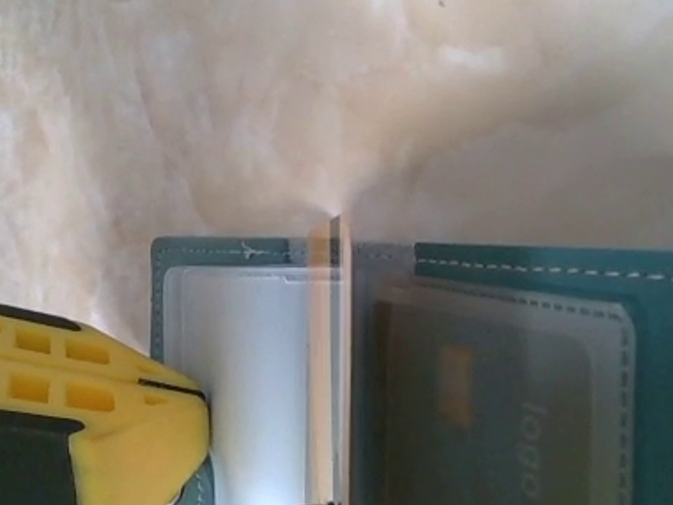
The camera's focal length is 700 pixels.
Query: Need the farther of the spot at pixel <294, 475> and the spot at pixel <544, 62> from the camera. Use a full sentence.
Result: In this photo, of the spot at pixel <294, 475> and the spot at pixel <544, 62>, the more distant one is the spot at pixel <294, 475>.
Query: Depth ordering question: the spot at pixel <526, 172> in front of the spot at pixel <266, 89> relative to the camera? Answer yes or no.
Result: Yes
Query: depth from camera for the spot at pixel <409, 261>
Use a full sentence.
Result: Judging by eye, the spot at pixel <409, 261> is 12.4 cm from the camera.
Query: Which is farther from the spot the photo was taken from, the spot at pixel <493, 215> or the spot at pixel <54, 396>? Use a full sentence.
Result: Seen from the camera, of the spot at pixel <493, 215> and the spot at pixel <54, 396> the further one is the spot at pixel <54, 396>.
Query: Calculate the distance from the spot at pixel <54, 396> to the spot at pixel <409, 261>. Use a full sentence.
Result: Going straight from the spot at pixel <54, 396> to the spot at pixel <409, 261> covers 7.4 cm.
